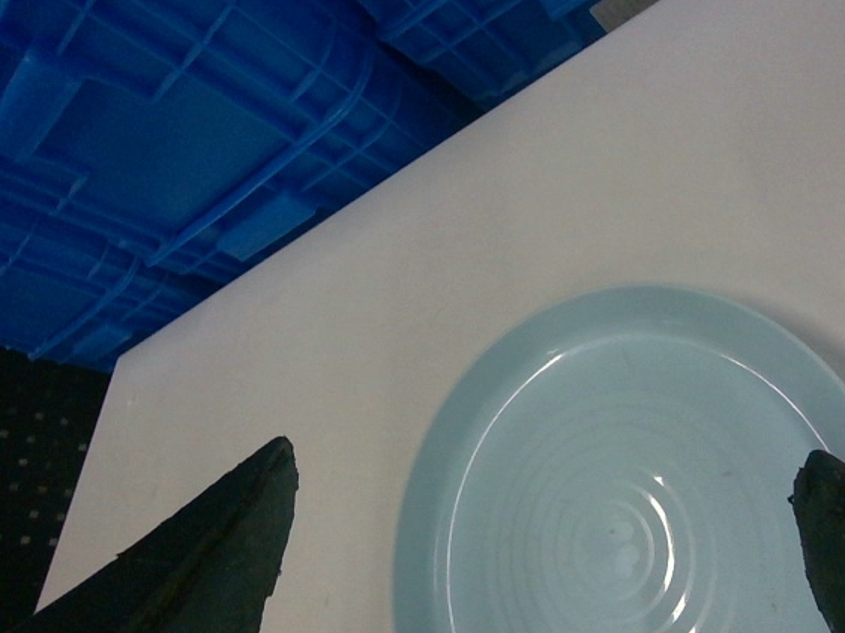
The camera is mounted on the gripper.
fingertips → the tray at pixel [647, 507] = 0.117 meters
